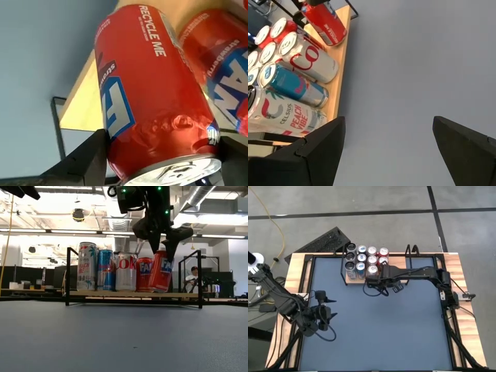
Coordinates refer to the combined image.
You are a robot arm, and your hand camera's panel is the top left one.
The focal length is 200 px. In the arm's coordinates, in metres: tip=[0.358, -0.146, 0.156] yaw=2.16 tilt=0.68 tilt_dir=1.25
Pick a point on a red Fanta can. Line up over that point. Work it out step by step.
Red Fanta can: pixel (155, 101)
Spot straight below the gripper: (166, 144)
Gap right in the image ≈ -0.001 m
Gap up in the image ≈ 0.025 m
Image right, in the arm's axes = (cos(yaw), sin(yaw)) = (cos(2.16), sin(2.16)) = (-0.556, 0.831)
Image up, in the arm's axes = (-sin(yaw), cos(yaw)) = (-0.831, -0.556)
Move = gap right * image right + gap up * image up = -0.001 * (-0.556, 0.831) + 0.025 * (-0.831, -0.556) = (-0.020, -0.015) m
Target = tip + move = (0.358, -0.146) + (-0.020, -0.015) = (0.338, -0.161) m
Length of the move = sqrt((-0.020)^2 + (-0.015)^2) = 0.025 m
Lined up before moving (within 0.02 m)? 0.025 >= 0.02, so no
